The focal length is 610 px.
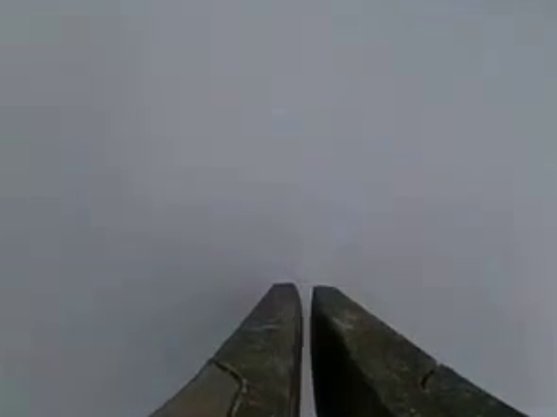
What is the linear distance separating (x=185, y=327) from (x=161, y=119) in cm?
4.1

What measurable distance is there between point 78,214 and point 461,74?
86mm

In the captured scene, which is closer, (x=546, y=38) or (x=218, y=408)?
(x=218, y=408)

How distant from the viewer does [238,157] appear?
0.123 meters

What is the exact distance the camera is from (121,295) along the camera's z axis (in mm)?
118

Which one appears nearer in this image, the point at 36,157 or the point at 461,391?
the point at 461,391

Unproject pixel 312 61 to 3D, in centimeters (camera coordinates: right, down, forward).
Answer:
(0.7, -3.0, 12.7)

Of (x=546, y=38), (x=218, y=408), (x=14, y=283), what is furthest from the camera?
(x=546, y=38)

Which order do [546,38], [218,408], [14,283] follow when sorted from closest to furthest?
1. [218,408]
2. [14,283]
3. [546,38]

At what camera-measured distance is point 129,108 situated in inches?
4.67

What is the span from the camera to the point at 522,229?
13.7 cm

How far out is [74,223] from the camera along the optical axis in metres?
0.116

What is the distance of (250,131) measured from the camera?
124mm

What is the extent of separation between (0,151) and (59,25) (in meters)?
0.027

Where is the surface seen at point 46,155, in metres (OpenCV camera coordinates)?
(-0.045, -0.010, 0.115)

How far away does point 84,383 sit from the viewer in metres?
0.116

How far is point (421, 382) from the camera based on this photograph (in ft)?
0.231

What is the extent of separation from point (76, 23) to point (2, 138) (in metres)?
0.026

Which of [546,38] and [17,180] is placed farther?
[546,38]

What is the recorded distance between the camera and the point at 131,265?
0.118 metres

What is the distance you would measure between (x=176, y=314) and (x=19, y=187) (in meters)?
0.039

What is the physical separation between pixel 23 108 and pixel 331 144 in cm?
6.1

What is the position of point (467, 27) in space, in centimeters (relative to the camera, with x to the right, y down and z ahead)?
(4.1, -3.9, 13.5)
